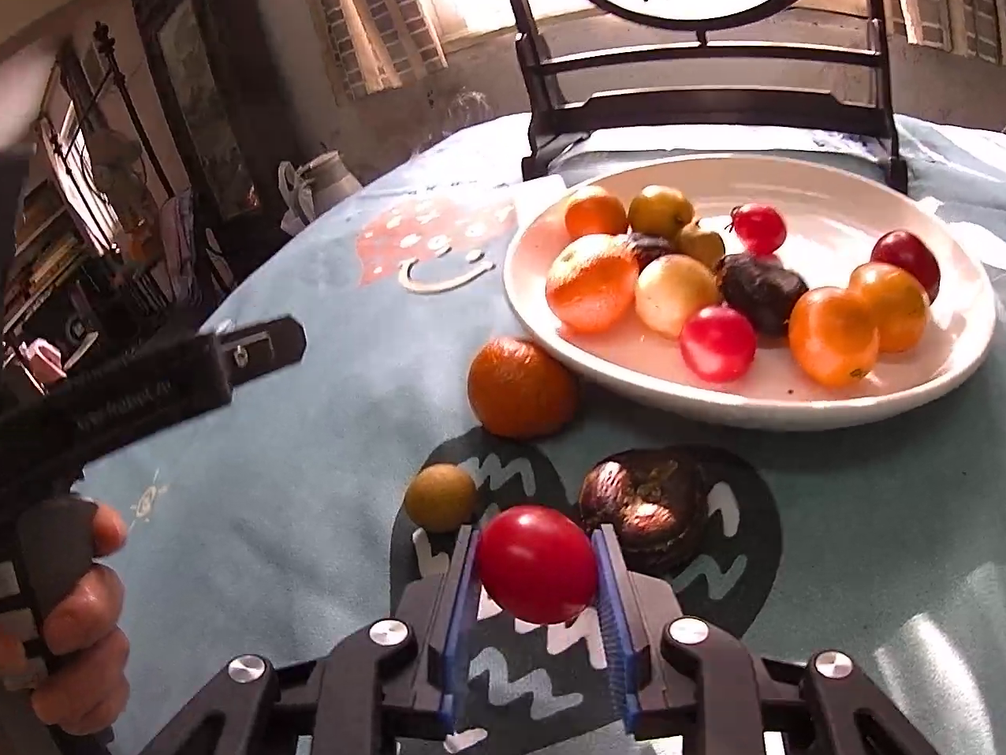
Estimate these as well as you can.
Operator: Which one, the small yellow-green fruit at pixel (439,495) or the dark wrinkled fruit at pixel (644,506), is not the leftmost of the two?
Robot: the dark wrinkled fruit
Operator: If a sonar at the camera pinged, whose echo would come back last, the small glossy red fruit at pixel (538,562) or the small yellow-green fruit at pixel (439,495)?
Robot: the small yellow-green fruit
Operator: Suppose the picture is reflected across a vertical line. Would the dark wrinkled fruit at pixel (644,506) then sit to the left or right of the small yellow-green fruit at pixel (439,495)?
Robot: left
